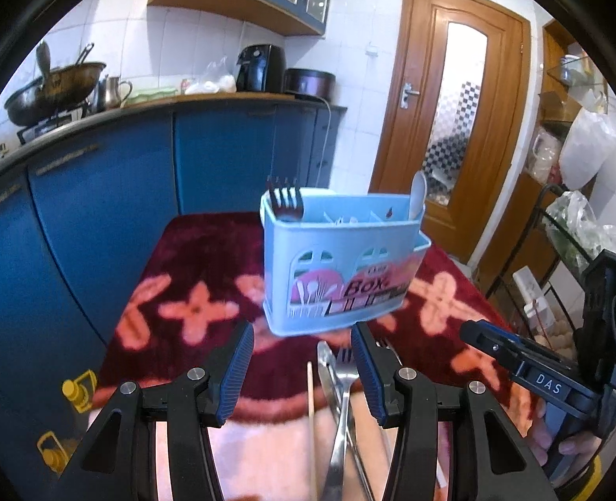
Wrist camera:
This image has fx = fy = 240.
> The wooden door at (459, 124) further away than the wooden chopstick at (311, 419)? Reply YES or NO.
YES.
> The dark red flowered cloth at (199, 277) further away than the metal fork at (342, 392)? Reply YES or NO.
YES.
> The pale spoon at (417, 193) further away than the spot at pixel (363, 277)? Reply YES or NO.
YES.
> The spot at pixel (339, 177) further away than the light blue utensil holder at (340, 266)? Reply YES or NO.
YES.
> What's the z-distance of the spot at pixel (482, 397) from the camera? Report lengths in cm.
Somewhere near 5.5 centimetres.
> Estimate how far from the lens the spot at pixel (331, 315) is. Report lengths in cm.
I'd say 26.3 centimetres.
